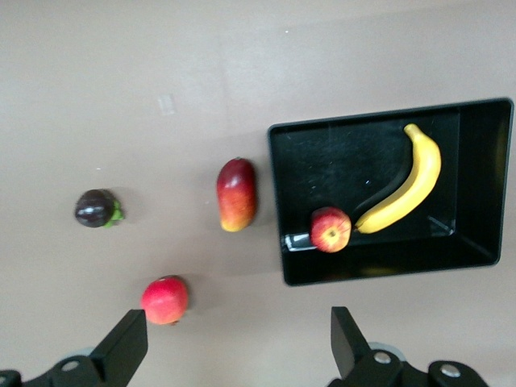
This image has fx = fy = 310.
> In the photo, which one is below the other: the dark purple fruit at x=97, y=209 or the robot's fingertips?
the robot's fingertips
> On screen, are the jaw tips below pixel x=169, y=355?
no
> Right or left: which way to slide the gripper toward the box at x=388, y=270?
right
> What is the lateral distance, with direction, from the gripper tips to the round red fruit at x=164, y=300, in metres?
left 0.152 metres
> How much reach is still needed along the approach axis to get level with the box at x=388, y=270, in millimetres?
306 millimetres
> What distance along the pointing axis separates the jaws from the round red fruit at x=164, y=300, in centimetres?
34.7 centimetres
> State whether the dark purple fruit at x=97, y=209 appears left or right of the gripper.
left
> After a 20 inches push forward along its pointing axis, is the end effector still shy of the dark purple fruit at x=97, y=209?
no
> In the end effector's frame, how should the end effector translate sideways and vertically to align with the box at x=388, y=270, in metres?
right 0.205 metres and down 0.077 metres
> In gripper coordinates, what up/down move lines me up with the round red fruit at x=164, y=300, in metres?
down 0.142 metres
